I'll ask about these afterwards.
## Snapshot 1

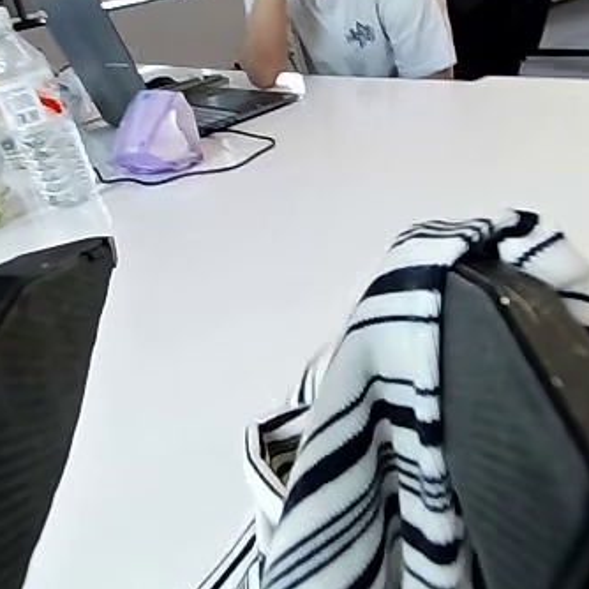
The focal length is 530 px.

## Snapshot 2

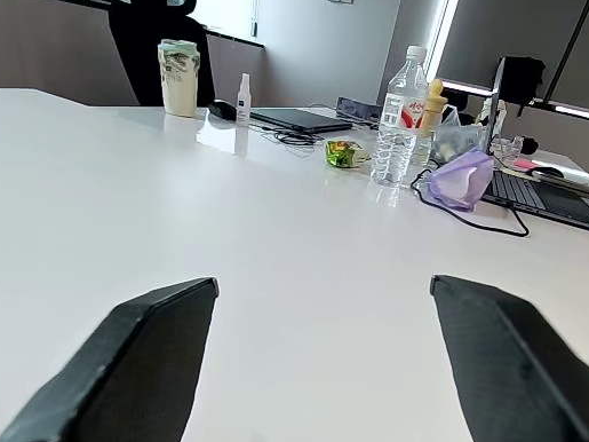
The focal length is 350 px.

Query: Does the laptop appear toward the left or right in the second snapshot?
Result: right
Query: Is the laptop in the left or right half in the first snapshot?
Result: left
